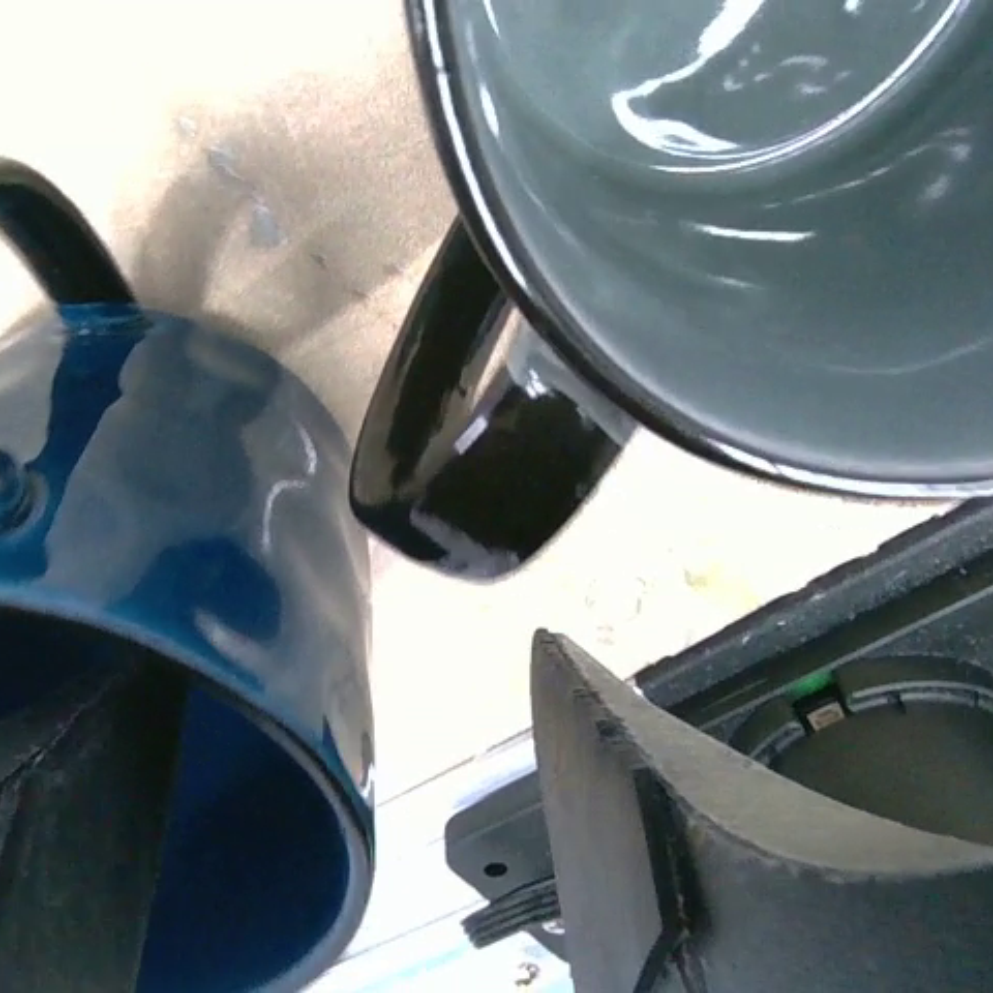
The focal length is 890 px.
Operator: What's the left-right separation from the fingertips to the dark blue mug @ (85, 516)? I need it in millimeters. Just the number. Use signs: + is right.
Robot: -27
